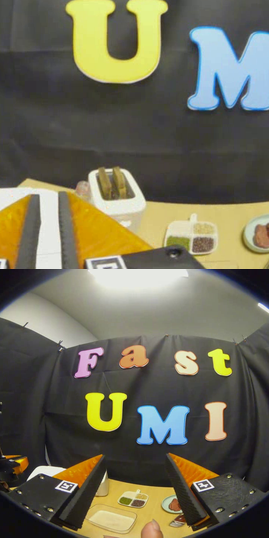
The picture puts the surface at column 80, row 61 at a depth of 75.3 cm.
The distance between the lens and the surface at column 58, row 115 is 81.8 cm.
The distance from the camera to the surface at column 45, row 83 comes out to 77.9 cm.
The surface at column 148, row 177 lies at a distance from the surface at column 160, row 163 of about 7.8 cm.
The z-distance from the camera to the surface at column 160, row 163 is 88.4 cm.
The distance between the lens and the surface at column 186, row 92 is 78.9 cm.
